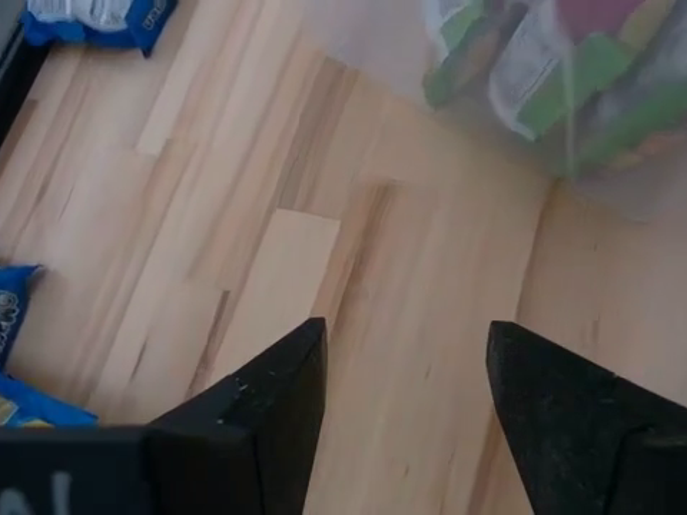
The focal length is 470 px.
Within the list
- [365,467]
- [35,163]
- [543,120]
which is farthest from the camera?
[35,163]

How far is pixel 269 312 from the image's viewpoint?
0.233 m

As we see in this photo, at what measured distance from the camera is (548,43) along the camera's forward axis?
13.8 centimetres

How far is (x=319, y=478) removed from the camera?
0.200 m

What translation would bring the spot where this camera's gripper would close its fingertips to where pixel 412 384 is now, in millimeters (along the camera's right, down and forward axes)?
(13, 34, 89)

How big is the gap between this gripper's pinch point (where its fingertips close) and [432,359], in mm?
95

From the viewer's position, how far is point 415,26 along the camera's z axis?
9.90 inches

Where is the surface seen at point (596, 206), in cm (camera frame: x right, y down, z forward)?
(10.8, -2.2, 19.2)

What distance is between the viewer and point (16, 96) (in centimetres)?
36.2

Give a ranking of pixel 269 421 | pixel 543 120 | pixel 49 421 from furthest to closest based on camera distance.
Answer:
pixel 49 421
pixel 543 120
pixel 269 421

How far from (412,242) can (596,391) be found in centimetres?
15.2

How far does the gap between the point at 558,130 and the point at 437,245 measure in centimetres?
7.1

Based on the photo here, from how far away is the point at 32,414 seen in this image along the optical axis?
0.774 feet

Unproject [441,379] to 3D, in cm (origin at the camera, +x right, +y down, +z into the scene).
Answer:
(4.2, 5.2, 19.4)

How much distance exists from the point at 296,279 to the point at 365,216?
1.82 inches

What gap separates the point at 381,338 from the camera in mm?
209

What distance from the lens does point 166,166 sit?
28.9cm

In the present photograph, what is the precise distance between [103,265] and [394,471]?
0.206 m

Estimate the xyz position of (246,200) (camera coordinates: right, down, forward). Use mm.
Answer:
(-53, -31, 259)

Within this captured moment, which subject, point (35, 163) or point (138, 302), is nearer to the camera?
point (138, 302)

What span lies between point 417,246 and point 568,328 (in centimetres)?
7.4

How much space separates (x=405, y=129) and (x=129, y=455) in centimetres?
22.1

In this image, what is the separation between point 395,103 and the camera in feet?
0.795

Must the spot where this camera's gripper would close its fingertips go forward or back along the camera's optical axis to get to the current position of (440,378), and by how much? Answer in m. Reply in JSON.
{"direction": "forward", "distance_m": 0.086}

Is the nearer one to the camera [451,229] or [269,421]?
[269,421]

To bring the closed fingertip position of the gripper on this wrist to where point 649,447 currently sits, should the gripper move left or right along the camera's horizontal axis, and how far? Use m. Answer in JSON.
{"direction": "right", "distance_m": 0.019}

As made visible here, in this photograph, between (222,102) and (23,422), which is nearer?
(23,422)
